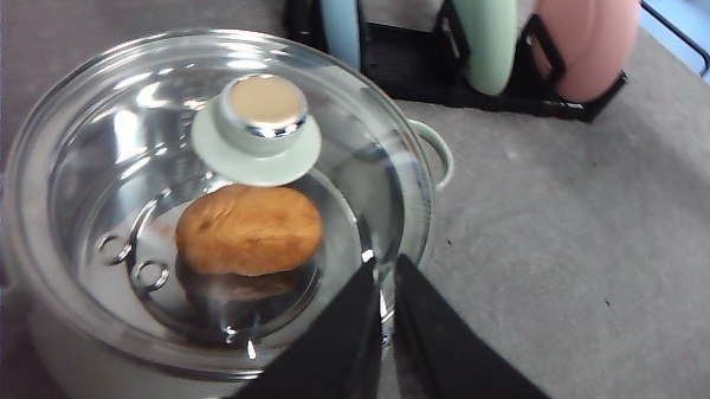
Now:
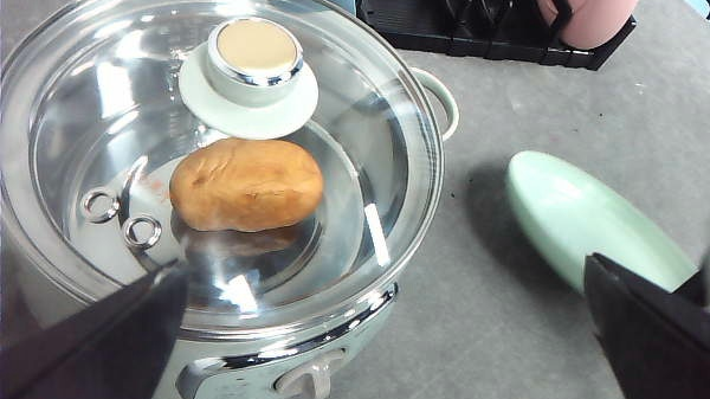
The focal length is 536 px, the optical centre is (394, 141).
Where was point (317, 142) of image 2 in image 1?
[318, 189]
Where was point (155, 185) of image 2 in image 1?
[163, 229]
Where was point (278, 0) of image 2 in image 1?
[286, 55]
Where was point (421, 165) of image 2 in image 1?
[417, 212]
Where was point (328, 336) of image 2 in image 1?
hidden
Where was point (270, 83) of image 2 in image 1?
[277, 134]
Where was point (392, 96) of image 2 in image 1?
[390, 146]
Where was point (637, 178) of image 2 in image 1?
[631, 229]
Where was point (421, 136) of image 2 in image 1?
[417, 185]
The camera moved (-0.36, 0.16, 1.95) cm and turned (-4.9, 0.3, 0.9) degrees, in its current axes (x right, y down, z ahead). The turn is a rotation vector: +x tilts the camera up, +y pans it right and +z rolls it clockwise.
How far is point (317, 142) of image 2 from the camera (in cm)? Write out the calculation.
In image 1: (318, 189)
Lens distortion: small
With the camera's turn undone = (318, 189) rotated by (4.9, -0.3, -0.9) degrees = (316, 144)
Disparity in y = 144 − 142 = 2 px, too small to triangulate
Depth by eye ≈ 42.8 cm
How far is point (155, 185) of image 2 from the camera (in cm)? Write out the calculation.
In image 1: (163, 229)
Lens distortion: small
With the camera's turn undone = (163, 229) rotated by (4.9, -0.3, -0.9) degrees = (163, 186)
Disparity in x = 163 − 155 = 8 px, too small to triangulate
Depth by eye ≈ 37.9 cm
